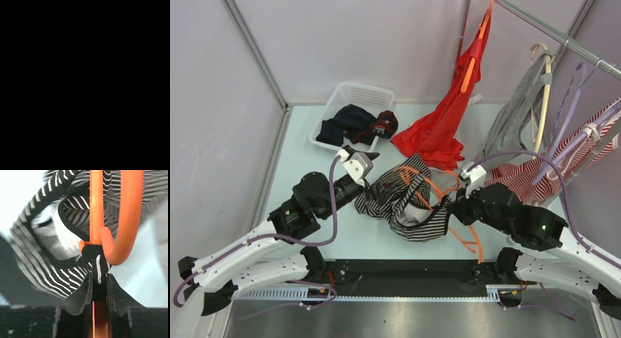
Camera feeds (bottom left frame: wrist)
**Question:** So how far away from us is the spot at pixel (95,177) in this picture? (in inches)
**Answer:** 5.8 inches

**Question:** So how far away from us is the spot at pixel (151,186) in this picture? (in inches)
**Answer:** 13.6 inches

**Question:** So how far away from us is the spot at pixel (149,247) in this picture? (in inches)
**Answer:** 13.6 inches

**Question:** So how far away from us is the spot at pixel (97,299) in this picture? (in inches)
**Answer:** 4.7 inches

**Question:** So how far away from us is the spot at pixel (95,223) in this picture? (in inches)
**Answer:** 5.4 inches

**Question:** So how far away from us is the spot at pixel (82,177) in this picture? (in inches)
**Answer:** 6.6 inches

